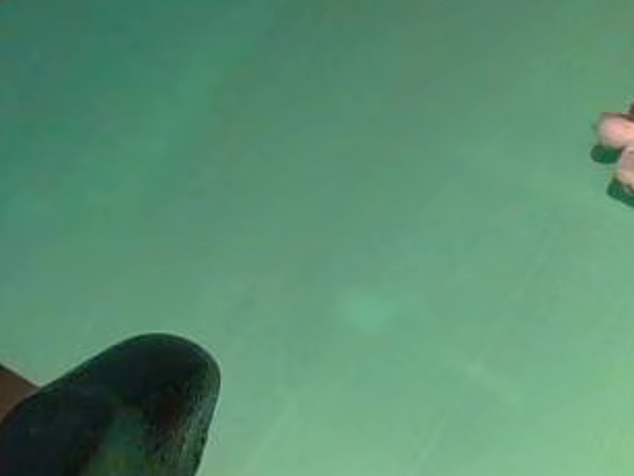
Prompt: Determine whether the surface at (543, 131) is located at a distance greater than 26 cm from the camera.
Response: Yes

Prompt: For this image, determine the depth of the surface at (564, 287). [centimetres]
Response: Around 33.5 cm

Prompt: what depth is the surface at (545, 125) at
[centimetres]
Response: Around 38.6 cm

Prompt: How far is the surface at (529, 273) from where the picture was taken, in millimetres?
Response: Around 344 mm

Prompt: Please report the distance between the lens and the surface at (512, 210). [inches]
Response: Around 14.3 in

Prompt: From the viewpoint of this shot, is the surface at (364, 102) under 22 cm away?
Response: No

